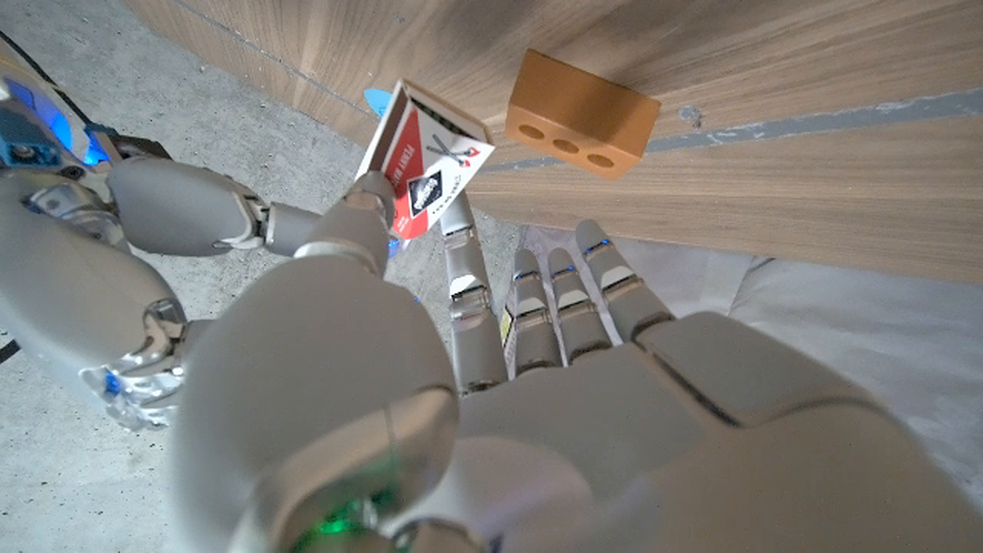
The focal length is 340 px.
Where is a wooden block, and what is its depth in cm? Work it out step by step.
Pixel: (584, 114)
Opposite edges: (513, 91), (647, 145)
Apparent span = sqrt((647 - 513)**2 + (145 - 91)**2) = 144 px
True span ~ 10.0 cm
Distance = focal length * true span / apparent span = 340 * 10.0 / 144 = 23.6 cm
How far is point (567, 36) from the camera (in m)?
0.211
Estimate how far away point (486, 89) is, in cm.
31.2
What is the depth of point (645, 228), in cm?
50.3
